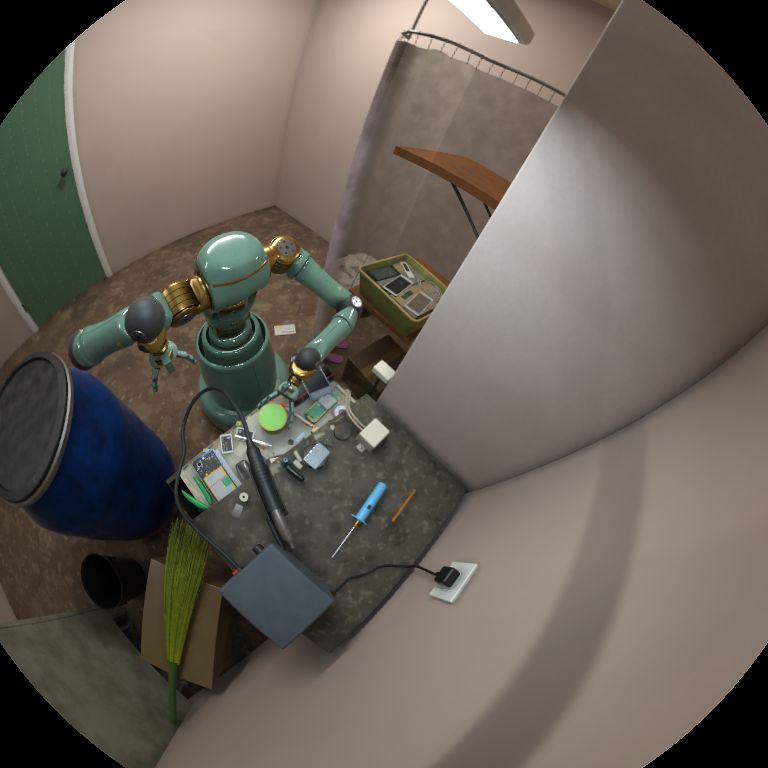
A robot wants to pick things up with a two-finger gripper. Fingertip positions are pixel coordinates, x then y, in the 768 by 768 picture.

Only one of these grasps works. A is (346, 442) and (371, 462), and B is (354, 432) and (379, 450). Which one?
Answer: B

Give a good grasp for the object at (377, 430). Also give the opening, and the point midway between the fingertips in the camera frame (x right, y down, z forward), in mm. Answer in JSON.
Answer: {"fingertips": [[359, 428], [379, 448]], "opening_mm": 70, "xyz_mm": [-35, 135, 682]}

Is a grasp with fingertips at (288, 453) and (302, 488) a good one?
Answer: Yes

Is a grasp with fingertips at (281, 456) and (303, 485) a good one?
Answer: Yes

